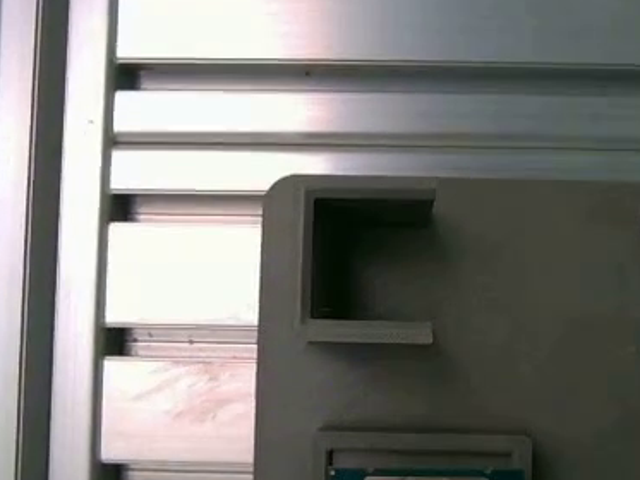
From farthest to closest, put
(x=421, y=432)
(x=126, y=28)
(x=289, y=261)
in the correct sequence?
(x=126, y=28), (x=289, y=261), (x=421, y=432)

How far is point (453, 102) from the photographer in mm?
205

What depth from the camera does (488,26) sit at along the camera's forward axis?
8.12 inches

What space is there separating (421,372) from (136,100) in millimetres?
119

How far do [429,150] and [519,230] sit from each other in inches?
1.43

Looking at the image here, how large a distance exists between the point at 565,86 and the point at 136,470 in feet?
0.561

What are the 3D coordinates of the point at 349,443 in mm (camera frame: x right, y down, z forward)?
(8, 53, 174)

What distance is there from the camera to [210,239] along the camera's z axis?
20.7cm

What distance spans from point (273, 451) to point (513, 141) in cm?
11.4

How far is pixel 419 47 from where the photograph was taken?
0.681 ft

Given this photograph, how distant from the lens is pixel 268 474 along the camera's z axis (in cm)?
18.8

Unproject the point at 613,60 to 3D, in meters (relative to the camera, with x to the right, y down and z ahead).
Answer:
(0.088, -0.054, 0.201)

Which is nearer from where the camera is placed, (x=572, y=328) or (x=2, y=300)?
(x=572, y=328)

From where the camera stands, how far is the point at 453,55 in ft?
0.676

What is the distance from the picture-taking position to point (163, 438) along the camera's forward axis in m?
0.200

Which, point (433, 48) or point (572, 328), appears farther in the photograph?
point (433, 48)

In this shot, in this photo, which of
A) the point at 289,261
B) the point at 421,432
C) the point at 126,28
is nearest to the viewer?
the point at 421,432

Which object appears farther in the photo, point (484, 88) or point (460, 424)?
point (484, 88)

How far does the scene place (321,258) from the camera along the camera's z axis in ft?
0.555

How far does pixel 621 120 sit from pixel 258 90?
10.9cm

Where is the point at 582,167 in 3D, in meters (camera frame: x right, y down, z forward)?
(0.078, -0.022, 0.198)

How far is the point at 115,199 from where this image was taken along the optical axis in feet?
0.702

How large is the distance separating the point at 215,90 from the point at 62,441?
11.4 cm
